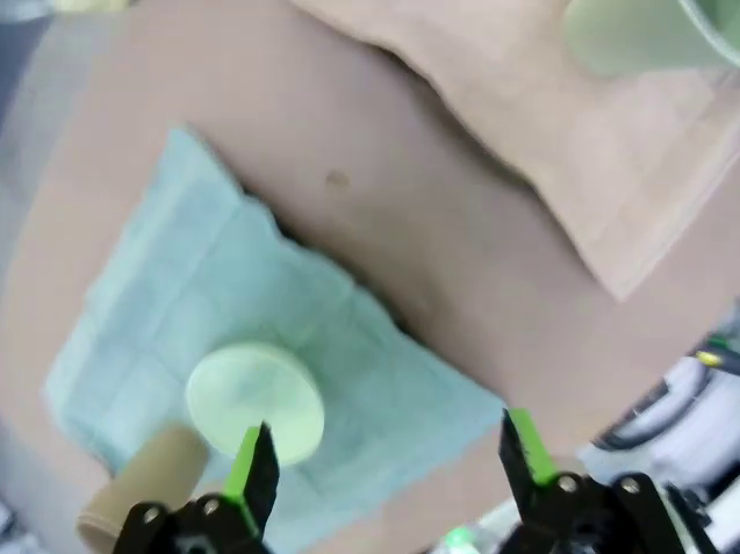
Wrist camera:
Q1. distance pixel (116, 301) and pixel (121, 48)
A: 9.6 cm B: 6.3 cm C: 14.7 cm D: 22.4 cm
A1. D

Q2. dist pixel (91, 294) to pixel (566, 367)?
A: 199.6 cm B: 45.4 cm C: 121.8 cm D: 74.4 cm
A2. B

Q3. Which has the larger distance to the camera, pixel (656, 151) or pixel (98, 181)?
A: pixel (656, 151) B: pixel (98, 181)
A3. B

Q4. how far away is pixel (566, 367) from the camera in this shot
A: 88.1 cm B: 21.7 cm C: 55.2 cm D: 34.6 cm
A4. D

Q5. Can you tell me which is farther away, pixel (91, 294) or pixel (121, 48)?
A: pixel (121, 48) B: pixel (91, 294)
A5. B

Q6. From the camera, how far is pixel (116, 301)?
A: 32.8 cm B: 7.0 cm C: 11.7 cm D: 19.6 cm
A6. A

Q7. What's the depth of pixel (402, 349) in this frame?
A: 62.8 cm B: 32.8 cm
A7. B

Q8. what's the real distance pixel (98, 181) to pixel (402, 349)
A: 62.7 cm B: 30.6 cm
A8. B

